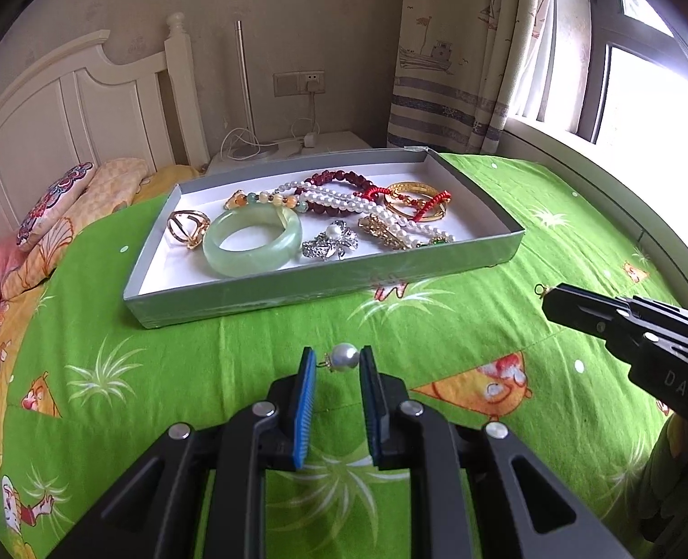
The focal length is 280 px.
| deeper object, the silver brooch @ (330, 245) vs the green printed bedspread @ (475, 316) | the silver brooch |
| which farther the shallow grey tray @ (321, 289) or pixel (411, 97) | pixel (411, 97) |
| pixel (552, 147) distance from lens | 381 millimetres |
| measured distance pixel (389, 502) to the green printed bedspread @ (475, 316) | 123 millimetres |
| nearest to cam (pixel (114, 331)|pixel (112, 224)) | pixel (114, 331) |
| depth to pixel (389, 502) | 93 millimetres |
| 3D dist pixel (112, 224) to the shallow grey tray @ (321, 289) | 307 millimetres |
